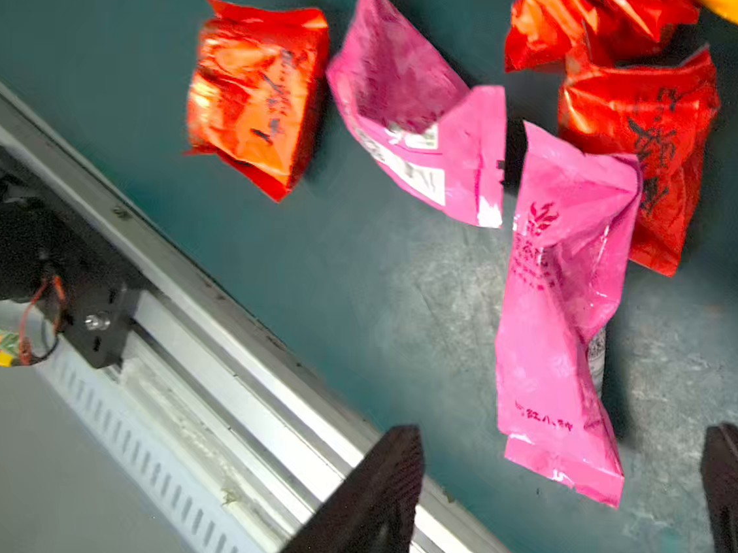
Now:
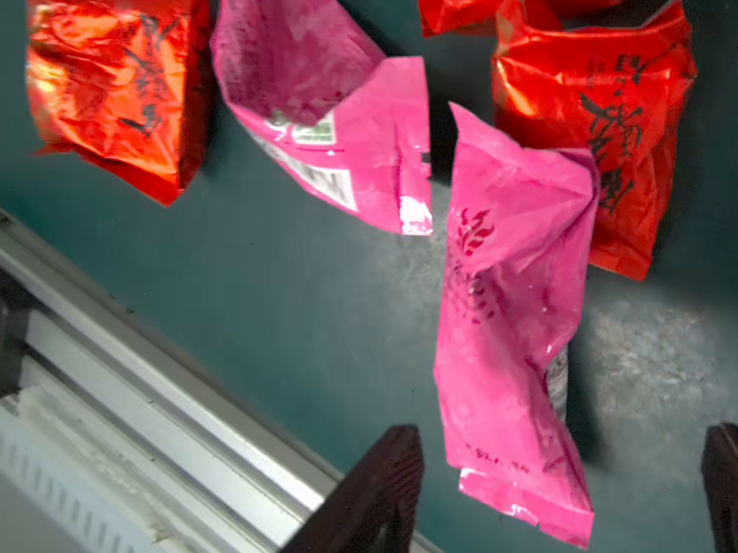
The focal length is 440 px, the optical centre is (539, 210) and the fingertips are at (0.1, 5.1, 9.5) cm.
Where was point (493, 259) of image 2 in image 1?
[557, 237]
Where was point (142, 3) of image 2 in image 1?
[281, 41]
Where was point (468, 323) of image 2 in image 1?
[533, 290]
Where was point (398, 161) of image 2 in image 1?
[479, 166]
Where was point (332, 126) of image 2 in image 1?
[435, 134]
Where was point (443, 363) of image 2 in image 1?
[505, 331]
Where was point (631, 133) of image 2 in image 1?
[667, 149]
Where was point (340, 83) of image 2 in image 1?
[434, 106]
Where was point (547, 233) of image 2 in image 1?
[600, 220]
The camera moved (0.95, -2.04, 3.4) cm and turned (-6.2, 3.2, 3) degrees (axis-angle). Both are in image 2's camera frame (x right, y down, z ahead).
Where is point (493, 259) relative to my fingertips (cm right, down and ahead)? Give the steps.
In image 1: (557, 237)
Lens distortion: small
Corrected for the turn = (557, 237) rotated by (6.2, -3.2, -3) degrees = (533, 189)
Shift in y = 189 − 259 = -70 px
Pixels from centre = 189 − 210 = -21 px
Depth = (focal length × move down − pixels from centre × move ahead) ÷ shift = (440 × (-2.04) − (-21) × 3.4) ÷ (-70) = (-897.6 − (-71.4)) ÷ (-70) = -826.2 ÷ (-70) = 11.8 cm
Right of the camera = (x − centre x) × depth ÷ focal length = (493 − 539) × 11.8 ÷ 440 = -1.2 cm
Down from the camera = (y − centre y) × depth ÷ focal length = (259 − 210) × 11.8 ÷ 440 = 1.3 cm
From the fingertips = (right, down, depth) − fingertips = (-1.2, 1.3, 11.8) − (0.1, 5.1, 9.5) = (-1.3, -3.8, 2.3) cm
If I closed now, would that point be between the fingertips? no
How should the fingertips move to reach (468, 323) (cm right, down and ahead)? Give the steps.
In image 1: (533, 290)
Lens distortion: small
Corrected for the turn = (533, 290) rotated by (6.2, -3.2, -3) degrees = (512, 243)
Shift in y = 243 − 323 = -80 px
Pixels from centre = 243 − 210 = 33 px
Depth = (focal length × move down − pixels from centre × move ahead) ÷ shift = (440 × (-2.04) − 33 × 3.4) ÷ (-80) = (-897.6 − 112.2) ÷ (-80) = -1009.8 ÷ (-80) = 12.6 cm
Right of the camera ≈ -2.0 cm
Down from the camera ≈ 3.0 cm
From the fingertips = (right, down, depth) − fingertips = (-2.0, 3.0, 12.6) − (0.1, 5.1, 9.5) = (-2.1, -2.1, 3.1) cm
If I closed now, would that point be between the fingertips? no
